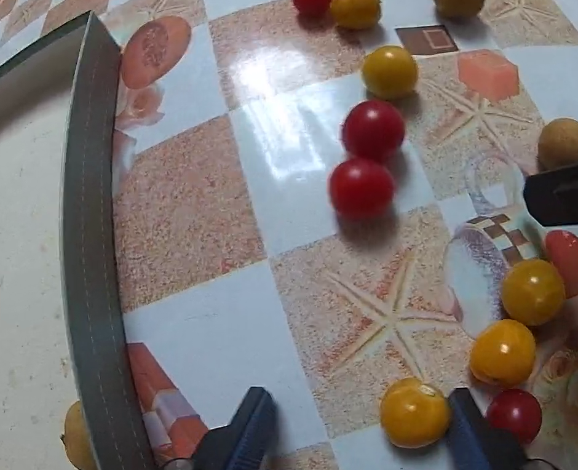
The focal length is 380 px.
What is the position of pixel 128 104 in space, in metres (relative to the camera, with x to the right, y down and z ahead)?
(-0.079, -0.064, 0.165)

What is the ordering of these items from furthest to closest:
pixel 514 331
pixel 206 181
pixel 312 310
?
1. pixel 206 181
2. pixel 312 310
3. pixel 514 331

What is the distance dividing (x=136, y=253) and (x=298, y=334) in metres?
0.072

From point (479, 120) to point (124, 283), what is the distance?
0.153 m

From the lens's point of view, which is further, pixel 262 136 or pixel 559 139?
pixel 262 136

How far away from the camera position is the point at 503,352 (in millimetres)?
95

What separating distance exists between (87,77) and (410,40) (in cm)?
14.1

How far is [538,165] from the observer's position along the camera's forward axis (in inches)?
4.92

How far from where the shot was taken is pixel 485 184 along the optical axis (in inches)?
4.97

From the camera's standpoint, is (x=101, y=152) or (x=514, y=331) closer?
(x=514, y=331)

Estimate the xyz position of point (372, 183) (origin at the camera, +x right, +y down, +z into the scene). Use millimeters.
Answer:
(26, -16, 116)

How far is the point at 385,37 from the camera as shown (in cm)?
15.2

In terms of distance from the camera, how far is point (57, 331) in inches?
5.31

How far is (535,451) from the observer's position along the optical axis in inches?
3.78

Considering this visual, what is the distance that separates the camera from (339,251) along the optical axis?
12.8cm

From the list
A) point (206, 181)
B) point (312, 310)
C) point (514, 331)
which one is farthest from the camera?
point (206, 181)

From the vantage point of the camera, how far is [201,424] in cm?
12.0

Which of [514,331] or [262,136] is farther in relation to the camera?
[262,136]

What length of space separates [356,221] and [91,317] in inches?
3.80

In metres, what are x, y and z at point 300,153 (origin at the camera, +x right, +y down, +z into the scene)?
(0.004, -0.031, 0.141)

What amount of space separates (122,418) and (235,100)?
128 millimetres

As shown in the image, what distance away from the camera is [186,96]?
0.520 feet

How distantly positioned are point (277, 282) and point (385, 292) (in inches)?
1.45
